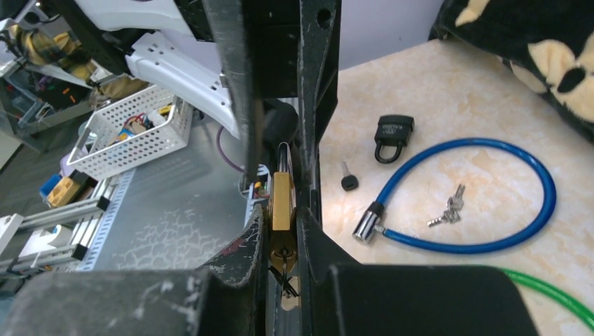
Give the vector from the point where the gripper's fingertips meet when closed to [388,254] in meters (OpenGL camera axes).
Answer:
(0.124, -0.091, -0.250)

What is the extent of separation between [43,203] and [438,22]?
9.597 feet

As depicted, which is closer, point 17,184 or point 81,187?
point 81,187

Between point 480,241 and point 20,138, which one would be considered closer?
point 480,241

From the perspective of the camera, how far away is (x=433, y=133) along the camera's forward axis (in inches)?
19.15

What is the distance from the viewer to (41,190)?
218.8cm

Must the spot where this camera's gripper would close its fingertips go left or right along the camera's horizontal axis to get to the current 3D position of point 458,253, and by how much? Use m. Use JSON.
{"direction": "right", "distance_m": 0.198}

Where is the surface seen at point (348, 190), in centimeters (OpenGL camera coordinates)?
(8.1, -3.3, -48.3)

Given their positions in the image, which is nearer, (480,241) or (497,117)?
(480,241)

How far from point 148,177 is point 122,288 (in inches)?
29.66

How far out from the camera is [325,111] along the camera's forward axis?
194 millimetres

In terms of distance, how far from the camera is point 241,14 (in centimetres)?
14.7

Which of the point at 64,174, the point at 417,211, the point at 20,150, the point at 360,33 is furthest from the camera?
the point at 20,150

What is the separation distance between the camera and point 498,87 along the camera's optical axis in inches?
19.34

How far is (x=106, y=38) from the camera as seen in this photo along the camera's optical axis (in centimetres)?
40.5

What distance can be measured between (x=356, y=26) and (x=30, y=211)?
113.55 inches

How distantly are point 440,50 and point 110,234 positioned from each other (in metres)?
0.776

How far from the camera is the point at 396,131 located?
1.589 feet

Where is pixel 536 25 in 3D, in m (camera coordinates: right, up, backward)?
(0.305, 0.185, -0.382)

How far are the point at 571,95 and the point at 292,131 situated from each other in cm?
34.3

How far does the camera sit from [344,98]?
24.40 inches

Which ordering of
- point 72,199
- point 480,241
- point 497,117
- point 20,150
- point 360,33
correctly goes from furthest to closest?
point 20,150, point 72,199, point 360,33, point 497,117, point 480,241

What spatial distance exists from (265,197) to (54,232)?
535 millimetres

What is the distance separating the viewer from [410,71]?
0.595 metres

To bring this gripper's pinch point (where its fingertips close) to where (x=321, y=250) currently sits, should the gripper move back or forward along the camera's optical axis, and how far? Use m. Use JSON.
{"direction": "back", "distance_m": 0.059}

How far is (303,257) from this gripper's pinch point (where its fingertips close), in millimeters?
62

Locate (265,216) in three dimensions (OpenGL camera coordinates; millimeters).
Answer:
(-13, -19, -126)
